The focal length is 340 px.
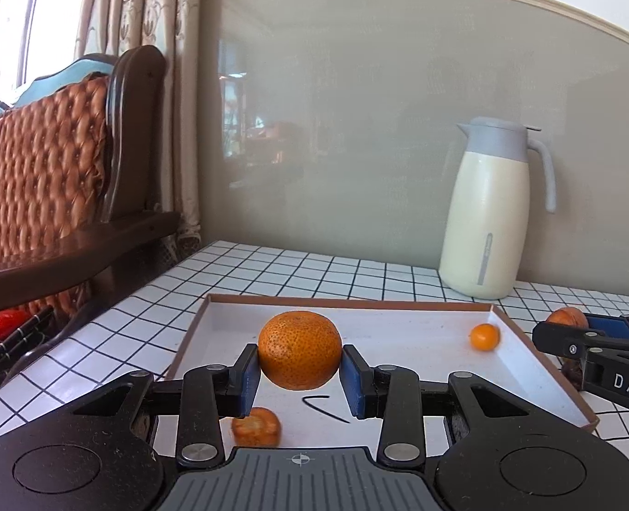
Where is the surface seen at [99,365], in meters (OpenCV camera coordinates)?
(-0.216, 0.110, 0.288)

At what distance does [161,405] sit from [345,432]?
200 millimetres

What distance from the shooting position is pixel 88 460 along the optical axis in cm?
4.7

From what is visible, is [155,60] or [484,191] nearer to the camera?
[484,191]

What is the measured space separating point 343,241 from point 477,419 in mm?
607

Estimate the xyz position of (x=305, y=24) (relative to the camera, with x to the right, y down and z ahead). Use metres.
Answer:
(-0.014, -0.447, 0.561)

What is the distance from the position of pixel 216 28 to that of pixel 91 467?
77.2 centimetres

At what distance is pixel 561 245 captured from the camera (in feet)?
1.85

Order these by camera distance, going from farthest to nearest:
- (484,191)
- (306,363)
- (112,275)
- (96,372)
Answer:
(112,275), (484,191), (96,372), (306,363)

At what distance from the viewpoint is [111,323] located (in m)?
0.36

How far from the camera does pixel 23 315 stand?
499 millimetres

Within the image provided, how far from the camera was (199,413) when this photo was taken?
0.07 m

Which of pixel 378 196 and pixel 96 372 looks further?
pixel 378 196

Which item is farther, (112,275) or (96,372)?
(112,275)

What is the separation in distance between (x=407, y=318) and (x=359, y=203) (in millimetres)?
318

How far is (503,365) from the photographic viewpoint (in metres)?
0.33

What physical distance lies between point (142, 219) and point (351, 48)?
19.31 inches

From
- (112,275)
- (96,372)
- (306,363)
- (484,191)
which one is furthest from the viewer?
(112,275)

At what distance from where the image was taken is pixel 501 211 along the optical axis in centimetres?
45.2

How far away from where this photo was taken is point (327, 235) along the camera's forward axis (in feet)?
2.22

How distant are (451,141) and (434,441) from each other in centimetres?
51.2

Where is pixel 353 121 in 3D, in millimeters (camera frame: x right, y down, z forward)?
(74, -247, 603)

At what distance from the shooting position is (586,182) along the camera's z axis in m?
0.52
